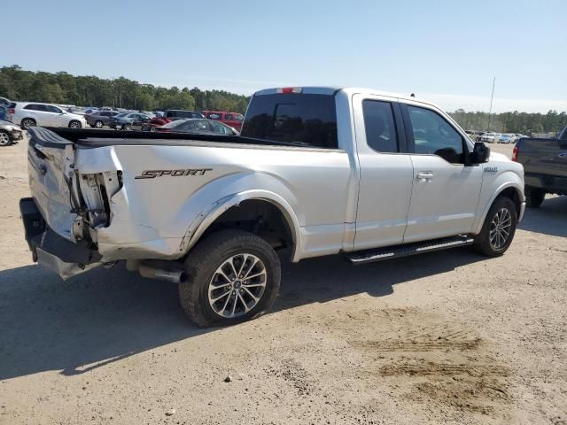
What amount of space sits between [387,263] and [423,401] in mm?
2925

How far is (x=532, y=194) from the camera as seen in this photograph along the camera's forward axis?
34.9 ft

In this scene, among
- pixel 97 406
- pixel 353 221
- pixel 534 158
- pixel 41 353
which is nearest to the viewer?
pixel 97 406

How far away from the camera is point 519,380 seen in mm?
3320

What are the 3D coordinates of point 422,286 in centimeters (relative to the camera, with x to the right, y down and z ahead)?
(154, 82, 511)

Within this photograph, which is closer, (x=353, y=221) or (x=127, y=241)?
(x=127, y=241)

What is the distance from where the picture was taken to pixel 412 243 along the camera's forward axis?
5.37 meters

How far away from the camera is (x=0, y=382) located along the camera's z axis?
3.01m

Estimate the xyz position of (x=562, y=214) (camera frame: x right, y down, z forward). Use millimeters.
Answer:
(6259, 50, 10297)

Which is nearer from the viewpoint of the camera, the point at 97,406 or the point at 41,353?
the point at 97,406

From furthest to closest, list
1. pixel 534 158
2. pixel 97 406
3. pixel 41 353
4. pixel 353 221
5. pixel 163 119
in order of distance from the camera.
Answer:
pixel 163 119
pixel 534 158
pixel 353 221
pixel 41 353
pixel 97 406

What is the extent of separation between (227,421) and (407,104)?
379 cm

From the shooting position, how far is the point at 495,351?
373 centimetres

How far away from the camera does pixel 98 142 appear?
3.08 meters

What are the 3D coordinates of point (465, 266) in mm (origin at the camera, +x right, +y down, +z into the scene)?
(2334, 698, 5875)

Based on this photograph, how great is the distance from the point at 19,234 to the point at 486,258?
20.9 ft

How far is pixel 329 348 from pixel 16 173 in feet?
34.0

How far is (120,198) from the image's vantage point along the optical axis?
10.3ft

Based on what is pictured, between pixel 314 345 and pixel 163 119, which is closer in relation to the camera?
pixel 314 345

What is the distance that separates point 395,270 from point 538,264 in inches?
84.8

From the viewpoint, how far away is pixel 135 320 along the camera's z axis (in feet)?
13.0

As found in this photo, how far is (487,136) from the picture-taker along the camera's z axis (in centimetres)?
7219

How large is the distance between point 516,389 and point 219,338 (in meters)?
2.21
